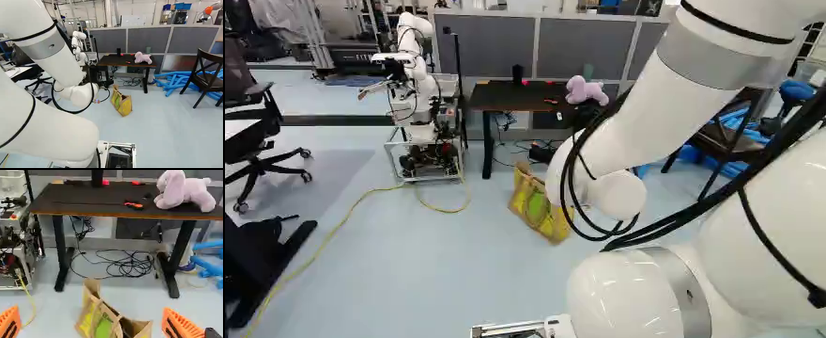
Depth of point <63, 308> from the viewer? Round it. -> approximately 47 inches
So how far away from us is point <153, 310> in this picture? Round it. -> approximately 49 inches
Between point <41, 306> and point <128, 211>, which is further from where the shot was taken? -> point <41, 306>
Is point <21, 244> or point <85, 184> the nearer one? -> point <21, 244>
How far is point <147, 265> from me, looking through this camera? Round it. -> approximately 65 inches
Tell me how far it is between point <63, 308> and point <153, 310>. Round it. -> approximately 25 inches
In three-dimensional space, how far apart are point <41, 306> and point <128, 211>? Round it. -> approximately 34 inches
